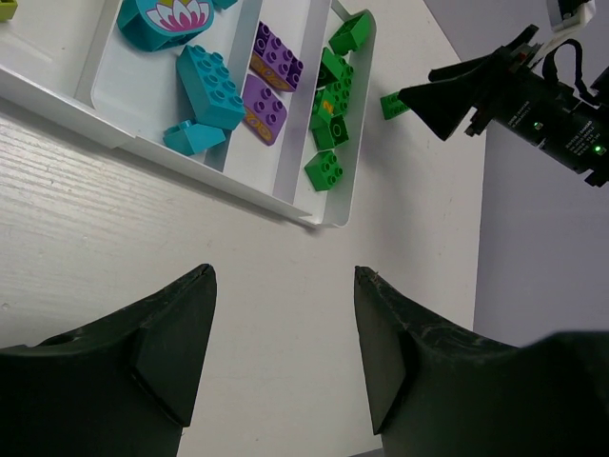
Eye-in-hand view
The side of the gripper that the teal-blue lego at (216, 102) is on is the left.
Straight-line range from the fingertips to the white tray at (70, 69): 0.208 metres.
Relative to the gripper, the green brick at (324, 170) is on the right.
